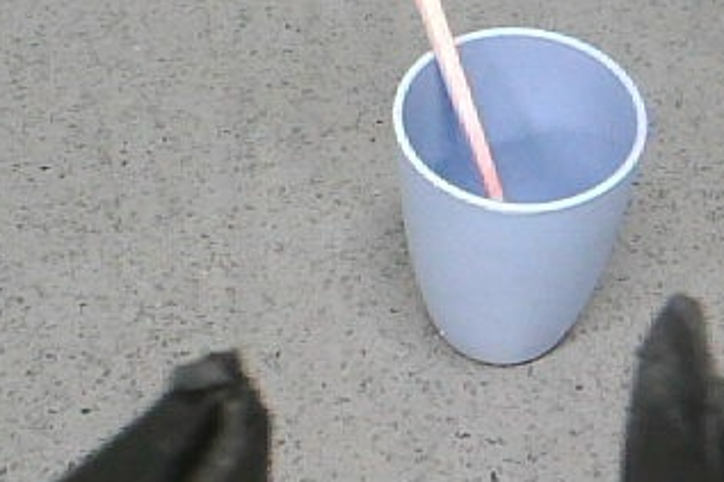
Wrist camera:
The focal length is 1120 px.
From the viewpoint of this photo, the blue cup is 34.2 centimeters away.
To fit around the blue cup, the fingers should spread 7.2 centimeters.
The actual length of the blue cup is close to 11.6 centimeters.
